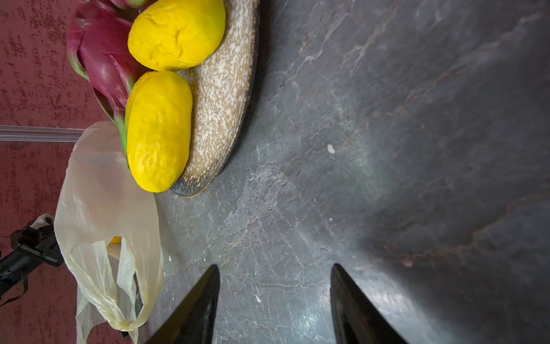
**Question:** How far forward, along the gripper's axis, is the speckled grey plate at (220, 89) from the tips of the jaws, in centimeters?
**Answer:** Estimated 12.1cm.

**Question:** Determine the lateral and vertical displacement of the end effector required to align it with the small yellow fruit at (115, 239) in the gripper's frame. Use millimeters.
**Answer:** Move the gripper 233mm left and 127mm down.

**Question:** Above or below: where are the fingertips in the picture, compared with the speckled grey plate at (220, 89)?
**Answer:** In the picture, the fingertips are below the speckled grey plate at (220, 89).

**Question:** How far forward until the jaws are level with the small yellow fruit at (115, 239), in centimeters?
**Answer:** 14.7cm forward.

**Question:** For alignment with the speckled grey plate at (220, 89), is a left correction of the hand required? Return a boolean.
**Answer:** true

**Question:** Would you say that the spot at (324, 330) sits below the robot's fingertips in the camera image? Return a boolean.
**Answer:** True.

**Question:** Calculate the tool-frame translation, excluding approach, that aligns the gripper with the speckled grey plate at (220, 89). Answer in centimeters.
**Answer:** Go 4.7cm left and 7.0cm up.

